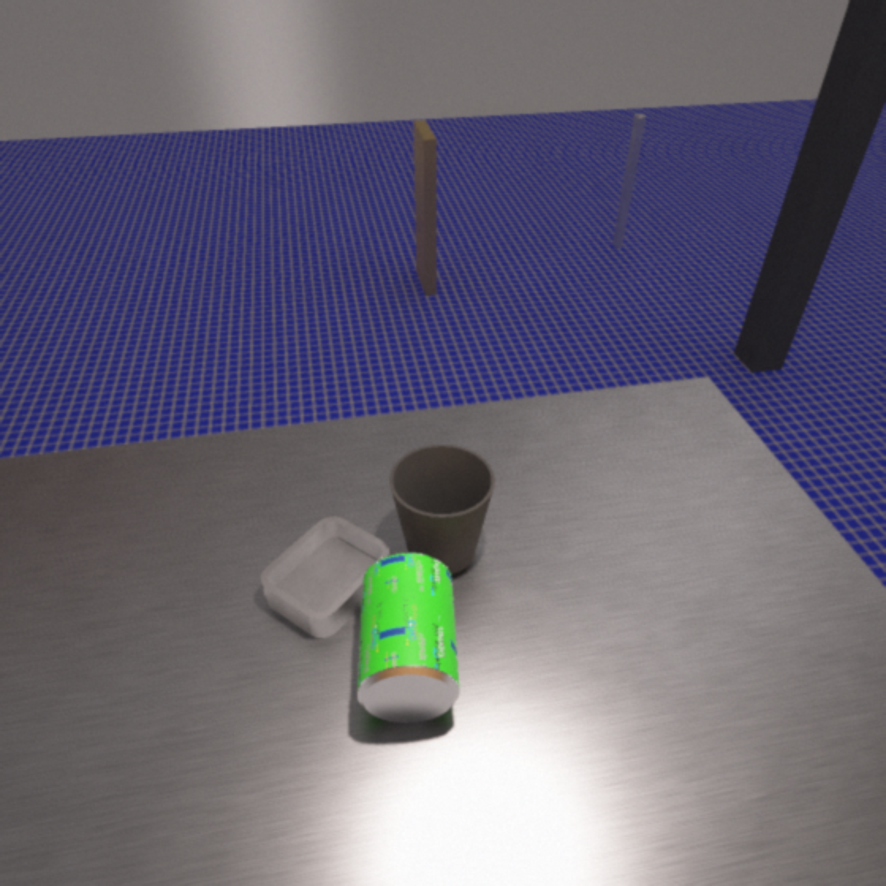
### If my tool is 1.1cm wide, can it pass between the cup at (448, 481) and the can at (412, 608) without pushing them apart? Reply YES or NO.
YES

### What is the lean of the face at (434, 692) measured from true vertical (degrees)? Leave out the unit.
0

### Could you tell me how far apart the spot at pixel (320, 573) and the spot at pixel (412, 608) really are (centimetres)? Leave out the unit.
14.0

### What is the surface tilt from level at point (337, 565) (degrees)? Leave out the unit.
0

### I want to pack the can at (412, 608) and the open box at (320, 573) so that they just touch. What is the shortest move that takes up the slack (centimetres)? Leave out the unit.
0.7

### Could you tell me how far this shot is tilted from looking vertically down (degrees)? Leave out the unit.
49

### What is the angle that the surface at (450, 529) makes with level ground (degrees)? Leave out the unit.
81

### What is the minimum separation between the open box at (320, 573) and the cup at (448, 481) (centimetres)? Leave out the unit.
1.7

